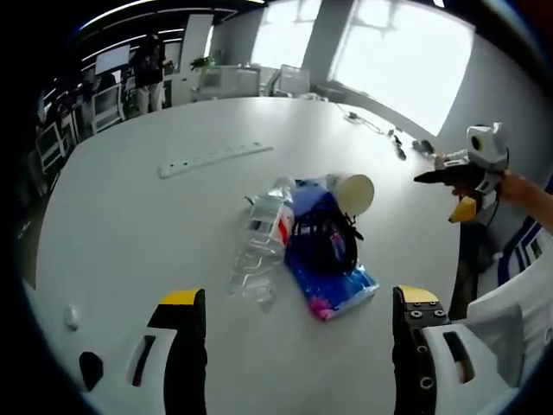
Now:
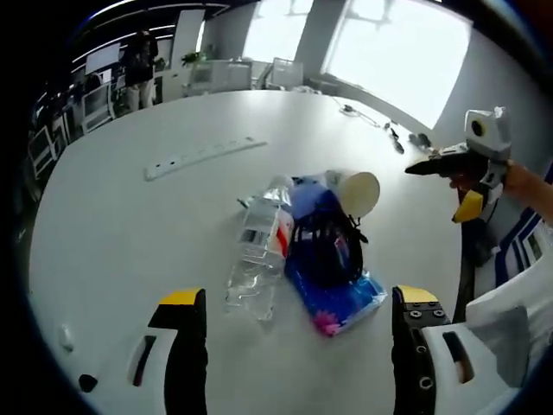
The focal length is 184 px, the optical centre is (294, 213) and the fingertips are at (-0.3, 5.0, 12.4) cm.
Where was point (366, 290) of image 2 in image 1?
[358, 280]
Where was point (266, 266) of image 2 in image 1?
[268, 251]
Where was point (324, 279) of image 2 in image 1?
[320, 269]
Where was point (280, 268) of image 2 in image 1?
[280, 256]
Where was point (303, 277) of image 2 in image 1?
[301, 267]
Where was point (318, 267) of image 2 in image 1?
[315, 258]
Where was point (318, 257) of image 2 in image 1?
[315, 249]
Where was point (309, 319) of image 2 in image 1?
[305, 303]
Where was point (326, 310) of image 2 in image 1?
[320, 296]
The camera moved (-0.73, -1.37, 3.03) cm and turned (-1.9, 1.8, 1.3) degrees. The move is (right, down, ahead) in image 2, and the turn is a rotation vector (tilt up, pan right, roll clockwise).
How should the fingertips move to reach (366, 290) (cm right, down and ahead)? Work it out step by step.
In image 1: (358, 280)
Lens distortion: too large to triangulate
Depth ≈ 20.6 cm
Right of the camera ≈ 9.2 cm
Down from the camera ≈ 9.8 cm
Offset = (right, down, depth) − fingertips = (9.2, 9.8, 20.6) − (-0.3, 5.0, 12.4) = (9.5, 4.8, 8.2) cm
Between the fingers? no
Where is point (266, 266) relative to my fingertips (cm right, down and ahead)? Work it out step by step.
In image 1: (268, 251)
Lens distortion: small
Without the rotation = (268, 251) rotated by (1.9, -1.8, -1.3) degrees = (263, 245)
Shift in y = 245 − 266 = -21 px
Pixels from centre = 245 − 213 = 32 px
Depth = (focal length × move down − pixels from centre × move ahead) / shift = (184 × (-1.37) − 32 × 3.03) / (-21) = (-252.08 − 96.96) / (-21) = -349.04 / (-21) = 16.6 cm
Right of the camera ≈ -2.6 cm
Down from the camera ≈ 5.0 cm
Offset = (right, down, depth) − fingertips = (-2.6, 5.0, 16.6) − (-0.3, 5.0, 12.4) = (-2.3, 0.0, 4.2) cm
Between the fingers? no
